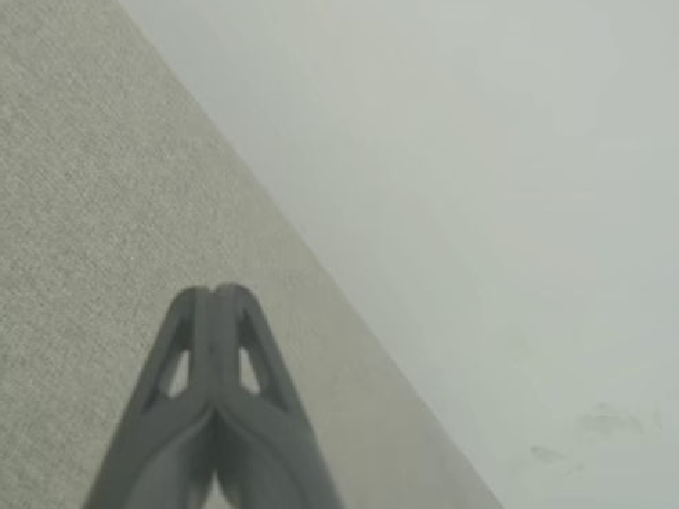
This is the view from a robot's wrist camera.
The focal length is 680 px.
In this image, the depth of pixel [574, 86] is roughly 662 mm.
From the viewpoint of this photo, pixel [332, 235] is 760 mm away.
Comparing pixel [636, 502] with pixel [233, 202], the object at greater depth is pixel [636, 502].
